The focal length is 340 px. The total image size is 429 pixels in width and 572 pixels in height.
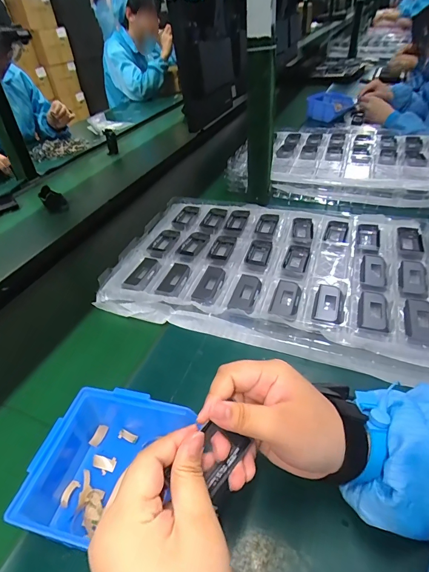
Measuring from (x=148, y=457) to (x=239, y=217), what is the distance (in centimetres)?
52.9

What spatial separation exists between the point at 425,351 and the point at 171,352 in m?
0.32

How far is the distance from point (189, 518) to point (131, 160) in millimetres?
1207

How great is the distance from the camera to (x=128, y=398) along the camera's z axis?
0.34 meters

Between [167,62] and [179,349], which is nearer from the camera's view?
[179,349]

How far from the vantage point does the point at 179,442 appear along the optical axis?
0.23 metres

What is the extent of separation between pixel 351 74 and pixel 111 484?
1775mm

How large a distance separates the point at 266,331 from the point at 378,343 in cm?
13.8

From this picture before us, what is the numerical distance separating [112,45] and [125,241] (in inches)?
55.26

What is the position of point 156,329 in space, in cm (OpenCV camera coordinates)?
(-8.7, 6.4, 50.1)

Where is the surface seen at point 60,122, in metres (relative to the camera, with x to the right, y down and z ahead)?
(-0.563, -0.598, 1.240)

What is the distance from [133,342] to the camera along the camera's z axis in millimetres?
493

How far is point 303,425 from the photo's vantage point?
9.52 inches

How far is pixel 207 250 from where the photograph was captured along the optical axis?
591 mm

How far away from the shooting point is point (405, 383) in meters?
0.41

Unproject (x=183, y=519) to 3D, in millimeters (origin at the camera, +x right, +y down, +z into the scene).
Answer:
(-18, 136, 197)

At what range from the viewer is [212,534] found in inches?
7.76

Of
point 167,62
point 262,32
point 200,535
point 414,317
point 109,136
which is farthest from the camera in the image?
point 167,62

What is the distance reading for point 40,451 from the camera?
30.1 centimetres

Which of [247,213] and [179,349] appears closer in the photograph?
[179,349]

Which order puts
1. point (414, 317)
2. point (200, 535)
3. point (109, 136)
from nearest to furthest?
point (200, 535)
point (414, 317)
point (109, 136)

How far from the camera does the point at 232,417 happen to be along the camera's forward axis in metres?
0.25

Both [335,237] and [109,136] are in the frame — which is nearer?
[335,237]
